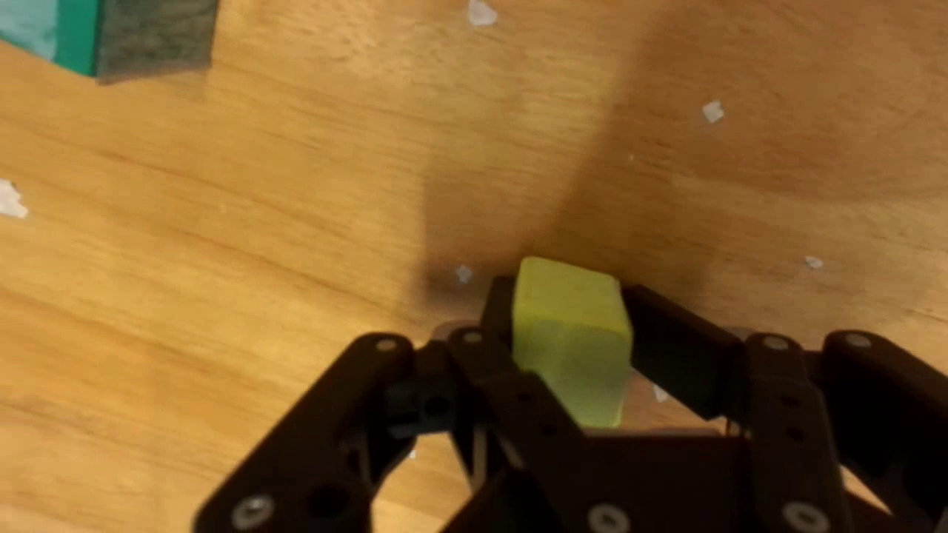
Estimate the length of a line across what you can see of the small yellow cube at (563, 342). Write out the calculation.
Real size ≈ 3.0 cm
Edge pixels: (511, 331), (630, 356)
Size in the image = √((630 − 511)² + (356 − 331)²) = 122 px
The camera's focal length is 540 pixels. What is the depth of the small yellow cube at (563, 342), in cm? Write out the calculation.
Depth = focal length × real size ÷ size in the image = 540 × 3.0 ÷ 122 = 13.3 cm
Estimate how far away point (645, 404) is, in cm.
18.1
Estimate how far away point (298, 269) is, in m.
0.179
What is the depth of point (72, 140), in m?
0.174
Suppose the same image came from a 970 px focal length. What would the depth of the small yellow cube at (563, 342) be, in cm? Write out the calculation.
Depth = focal length × real size ÷ size in the image = 970 × 3.0 ÷ 122 = 23.9 cm
